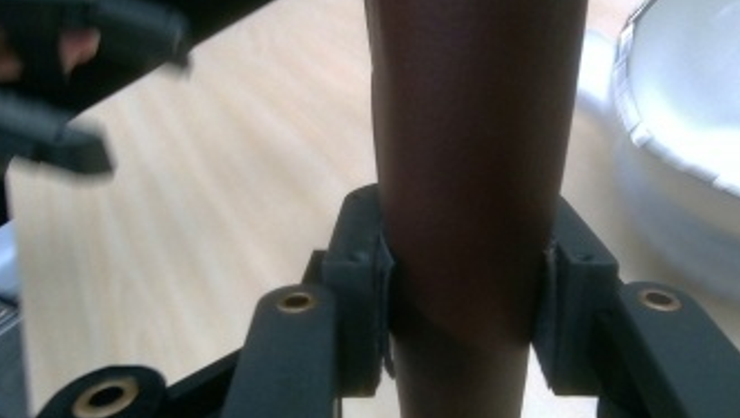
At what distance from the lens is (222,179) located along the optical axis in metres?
0.353

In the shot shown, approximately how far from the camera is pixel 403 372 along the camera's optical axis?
0.305ft

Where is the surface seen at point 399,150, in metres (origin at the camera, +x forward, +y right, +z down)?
(0.069, 0.004, -0.008)

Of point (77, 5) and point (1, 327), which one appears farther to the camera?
point (1, 327)

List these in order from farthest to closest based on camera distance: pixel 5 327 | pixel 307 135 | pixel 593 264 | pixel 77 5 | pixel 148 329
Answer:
pixel 5 327, pixel 307 135, pixel 148 329, pixel 77 5, pixel 593 264

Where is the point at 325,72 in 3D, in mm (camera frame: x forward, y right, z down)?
(397, -36, -112)

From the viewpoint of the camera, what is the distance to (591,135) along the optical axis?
10.79 inches

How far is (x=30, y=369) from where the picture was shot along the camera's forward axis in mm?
301

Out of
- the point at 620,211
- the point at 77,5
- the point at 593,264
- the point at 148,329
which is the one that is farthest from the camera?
the point at 148,329

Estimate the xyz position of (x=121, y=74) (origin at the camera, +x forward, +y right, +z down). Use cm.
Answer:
(51.2, -25.4, -13.9)

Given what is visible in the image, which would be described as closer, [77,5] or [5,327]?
[77,5]

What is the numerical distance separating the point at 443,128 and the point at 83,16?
0.202 metres

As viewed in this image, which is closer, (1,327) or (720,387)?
(720,387)

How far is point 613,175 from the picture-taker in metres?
0.253

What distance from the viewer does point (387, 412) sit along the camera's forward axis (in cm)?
21.9

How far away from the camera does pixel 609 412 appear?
69 millimetres

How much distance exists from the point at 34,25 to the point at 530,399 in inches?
10.13

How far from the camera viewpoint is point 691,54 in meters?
0.200

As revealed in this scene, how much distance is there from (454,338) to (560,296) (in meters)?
0.019

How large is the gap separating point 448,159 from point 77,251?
0.362 m

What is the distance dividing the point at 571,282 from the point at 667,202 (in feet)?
0.597

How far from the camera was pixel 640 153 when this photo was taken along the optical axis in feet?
0.625

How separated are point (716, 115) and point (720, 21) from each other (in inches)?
1.62
